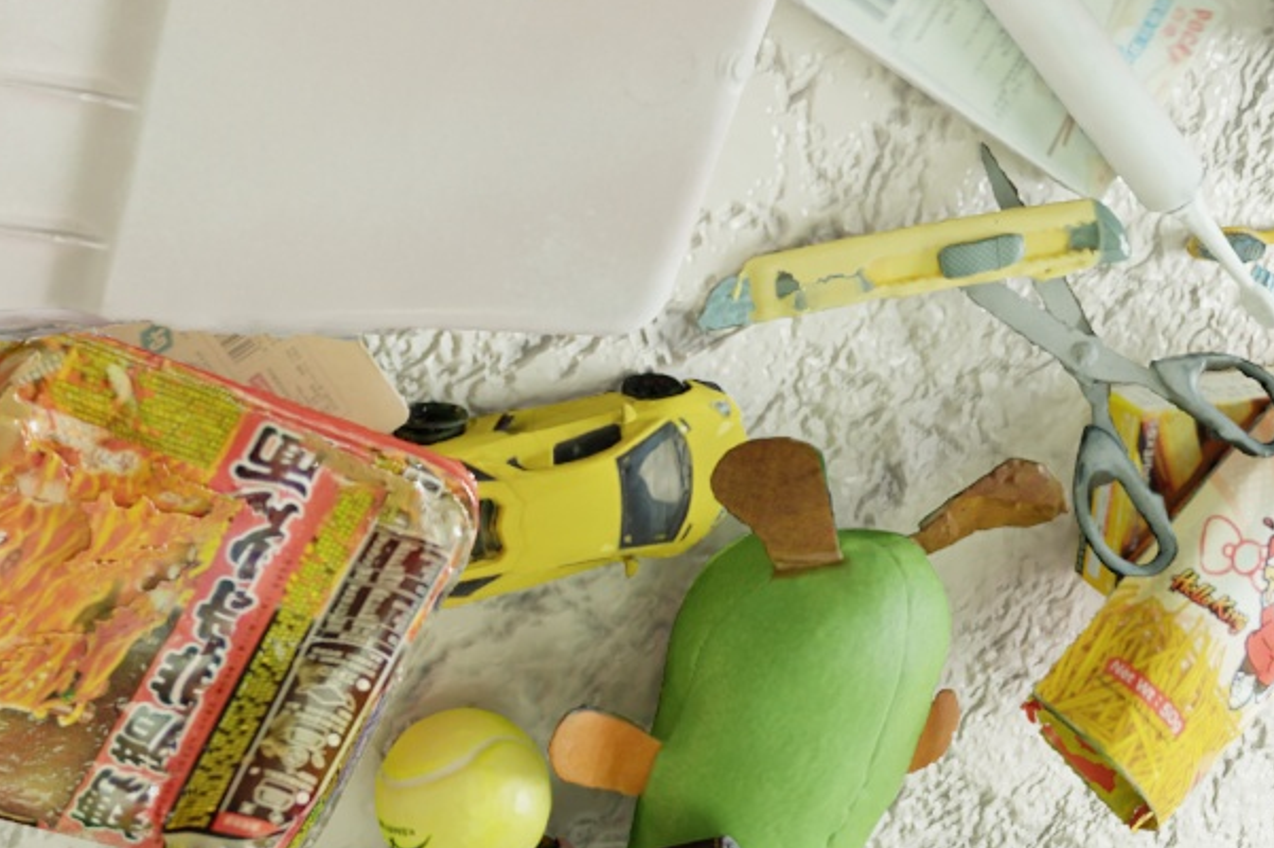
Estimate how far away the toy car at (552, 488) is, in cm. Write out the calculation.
Endpoints: (425, 449), (723, 391)
True size ≈ 10.8 cm
Size in pixels = √((723 - 425)² + (449 - 391)²) = 304 px
Focal length ≈ 1950 px
Distance from the camera = focal length × true size / size in pixels = 1950 × 10.8 / 304 = 69.3 cm
